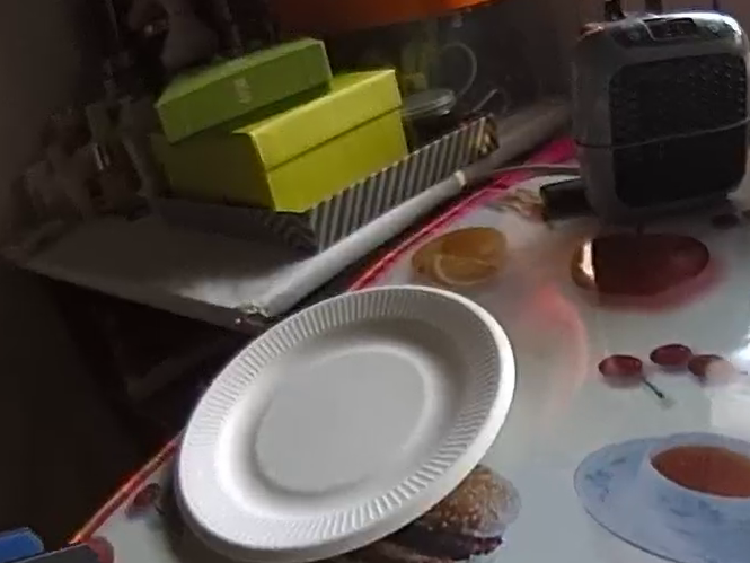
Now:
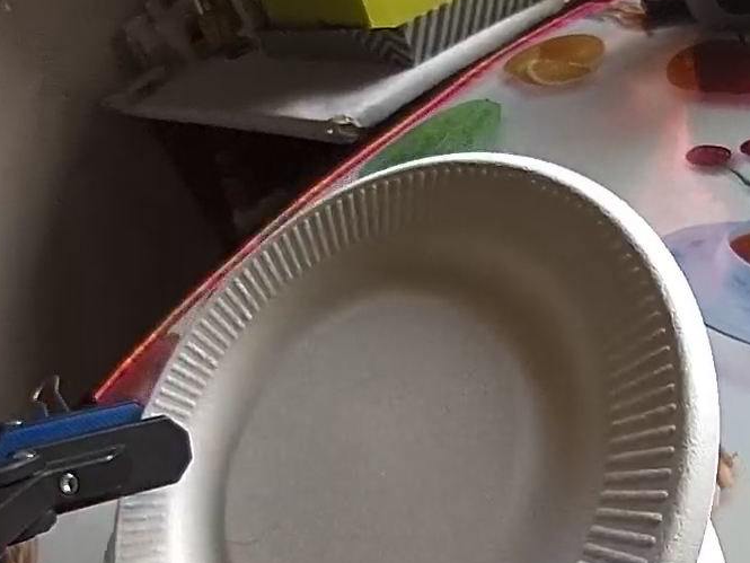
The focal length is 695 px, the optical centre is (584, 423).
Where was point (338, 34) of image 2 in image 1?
[242, 212]
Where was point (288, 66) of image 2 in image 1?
[188, 237]
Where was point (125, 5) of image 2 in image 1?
[27, 149]
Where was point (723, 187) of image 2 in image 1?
[638, 401]
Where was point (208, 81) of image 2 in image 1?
[107, 244]
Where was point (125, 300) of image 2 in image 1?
[19, 461]
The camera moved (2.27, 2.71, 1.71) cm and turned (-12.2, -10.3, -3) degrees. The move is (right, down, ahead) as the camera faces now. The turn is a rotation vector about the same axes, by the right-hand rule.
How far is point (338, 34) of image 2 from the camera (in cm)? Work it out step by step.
Same point in image 1: (242, 212)
Lens distortion: too large to triangulate
Depth: about 49.3 cm
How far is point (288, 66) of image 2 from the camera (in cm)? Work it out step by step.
Same point in image 1: (188, 237)
Lens distortion: too large to triangulate
Depth: about 58.1 cm
